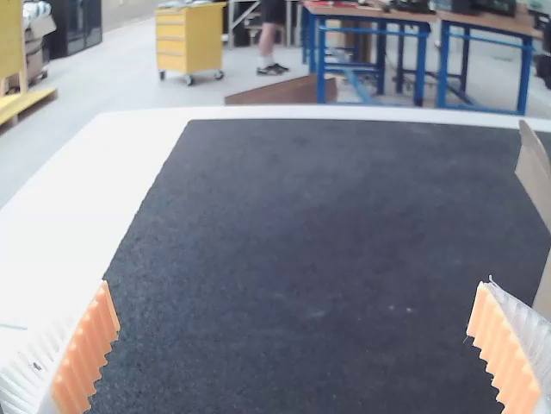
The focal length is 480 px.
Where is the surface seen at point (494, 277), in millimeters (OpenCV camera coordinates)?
(205, 64, 452)

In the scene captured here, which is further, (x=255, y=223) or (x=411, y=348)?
(x=255, y=223)

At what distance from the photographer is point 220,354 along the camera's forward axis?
36.5 centimetres

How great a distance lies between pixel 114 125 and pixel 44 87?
4612 mm

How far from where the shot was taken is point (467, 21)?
2630mm

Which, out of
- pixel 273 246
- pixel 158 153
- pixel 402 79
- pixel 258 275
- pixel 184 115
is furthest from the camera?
pixel 402 79

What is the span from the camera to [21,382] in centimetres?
7.9

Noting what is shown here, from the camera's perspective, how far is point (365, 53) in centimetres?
434.2

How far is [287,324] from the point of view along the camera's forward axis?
1.309 ft

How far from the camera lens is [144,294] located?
433mm

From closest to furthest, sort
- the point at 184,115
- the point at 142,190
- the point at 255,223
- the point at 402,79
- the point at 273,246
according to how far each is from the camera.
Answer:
1. the point at 273,246
2. the point at 255,223
3. the point at 142,190
4. the point at 184,115
5. the point at 402,79

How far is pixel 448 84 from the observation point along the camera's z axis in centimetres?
399.4

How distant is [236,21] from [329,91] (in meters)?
3.538

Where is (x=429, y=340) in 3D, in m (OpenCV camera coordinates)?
(0.112, 0.105, 0.377)

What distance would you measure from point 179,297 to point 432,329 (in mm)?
233

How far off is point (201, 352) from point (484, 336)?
0.293 metres

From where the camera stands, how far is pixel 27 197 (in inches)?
25.14

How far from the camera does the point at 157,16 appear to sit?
13.661 ft

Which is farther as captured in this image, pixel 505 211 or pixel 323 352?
pixel 505 211

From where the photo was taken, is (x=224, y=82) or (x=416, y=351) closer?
(x=416, y=351)

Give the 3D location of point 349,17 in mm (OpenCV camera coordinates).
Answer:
(325, -1212, 2678)

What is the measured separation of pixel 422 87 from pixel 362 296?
289.4 cm

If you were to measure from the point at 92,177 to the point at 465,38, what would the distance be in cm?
280.7
